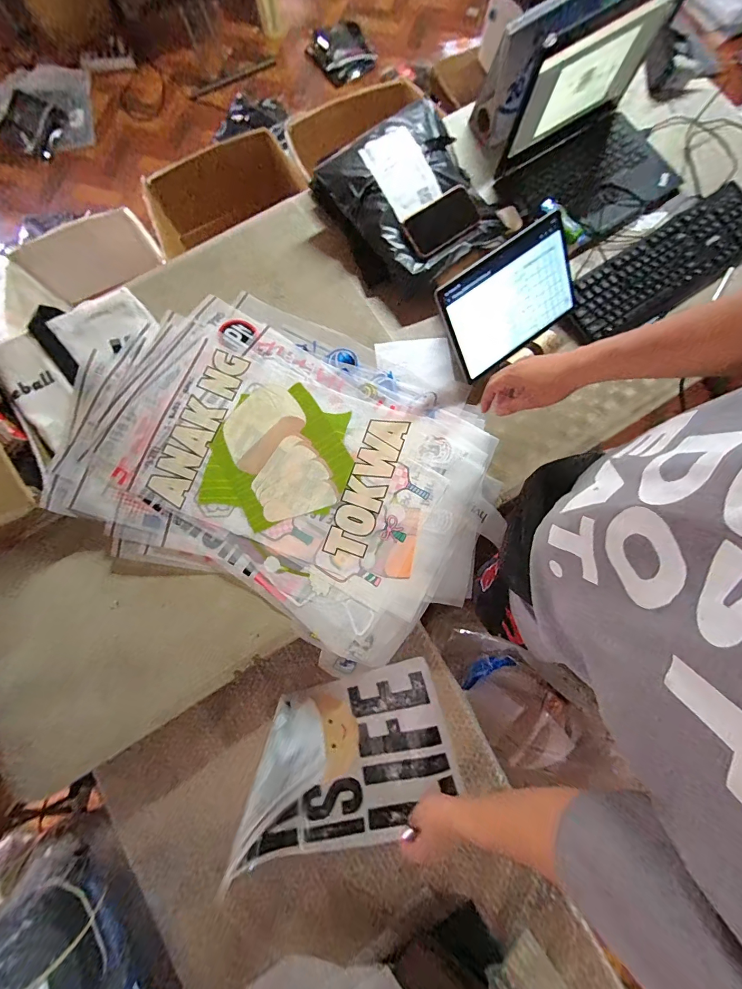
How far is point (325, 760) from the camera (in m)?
0.559
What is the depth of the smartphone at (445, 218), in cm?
69.3
